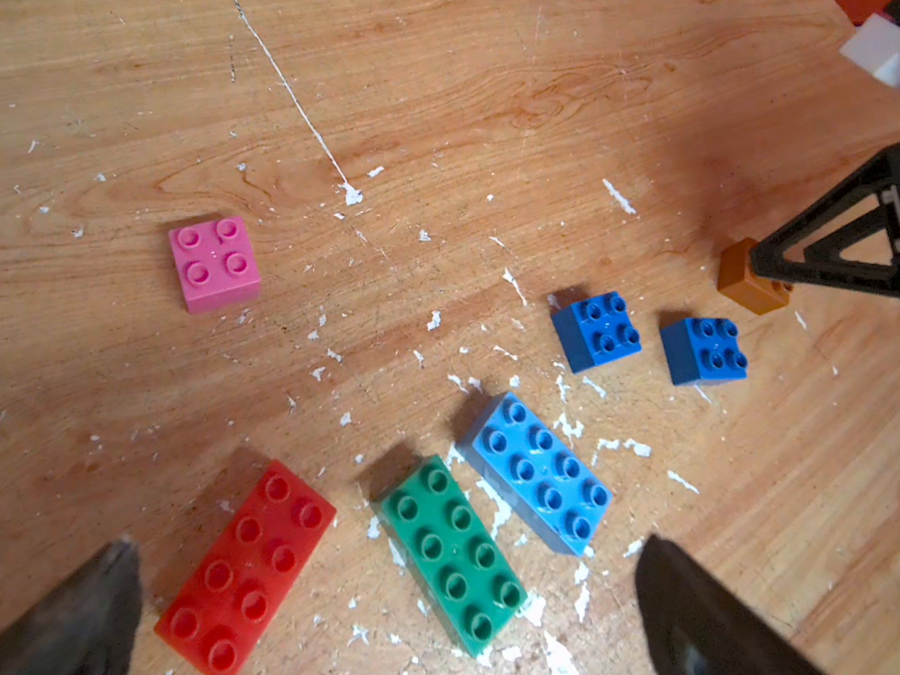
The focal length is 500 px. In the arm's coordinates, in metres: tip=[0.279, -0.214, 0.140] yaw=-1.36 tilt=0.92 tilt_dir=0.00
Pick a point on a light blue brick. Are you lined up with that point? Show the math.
Light blue brick: at (539, 470)
Going straight down, the gripper lands at: (307, 543)
Error right in the picture ≈ 0.103 m
Error up in the picture ≈ 0.026 m
Picture right, in the arm's axes = (cos(yaw), sin(yaw)) = (cos(-1.36), sin(-1.36)) = (0.209, -0.978)
Picture up, in the arm's axes = (-sin(yaw), cos(yaw)) = (0.978, 0.209)
Move = error right * picture right + error up * picture up = 0.103 * (0.209, -0.978) + 0.026 * (0.978, 0.209) = (0.047, -0.095) m
New position = tip + move = (0.279, -0.214) + (0.047, -0.095) = (0.326, -0.309) m
Distance to move = sqrt(0.047^2 + (-0.095)^2) = 0.106 m
Lined up (within 0.02 m)? 0.106 >= 0.02, so no
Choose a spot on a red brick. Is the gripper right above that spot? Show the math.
Red brick: at (246, 570)
Going straight down, the gripper lands at: (307, 543)
Error right in the picture ≈ -0.021 m
Error up in the picture ≈ -0.008 m
Picture right, in the arm's axes = (cos(yaw), sin(yaw)) = (cos(-1.36), sin(-1.36)) = (0.209, -0.978)
Picture up, in the arm's axes = (-sin(yaw), cos(yaw)) = (0.978, 0.209)
Move = error right * picture right + error up * picture up = -0.021 * (0.209, -0.978) + (-0.008) * (0.978, 0.209) = (-0.012, 0.019) m
New position = tip + move = (0.279, -0.214) + (-0.012, 0.019) = (0.267, -0.195) m
Distance to move = sqrt((-0.012)^2 + 0.019^2) = 0.022 m
Lined up (within 0.02 m)? 0.022 >= 0.02, so no
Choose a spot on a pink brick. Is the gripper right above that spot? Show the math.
Pink brick: at (215, 263)
Going straight down, the gripper lands at: (307, 543)
Error right in the picture ≈ -0.045 m
Error up in the picture ≈ 0.103 m
Picture right, in the arm's axes = (cos(yaw), sin(yaw)) = (cos(-1.36), sin(-1.36)) = (0.209, -0.978)
Picture up, in the arm's axes = (-sin(yaw), cos(yaw)) = (0.978, 0.209)
Move = error right * picture right + error up * picture up = -0.045 * (0.209, -0.978) + 0.103 * (0.978, 0.209) = (0.091, 0.066) m
New position = tip + move = (0.279, -0.214) + (0.091, 0.066) = (0.370, -0.148) m
Distance to move = sqrt(0.091^2 + 0.066^2) = 0.112 m
Lined up (within 0.02 m)? 0.112 >= 0.02, so no
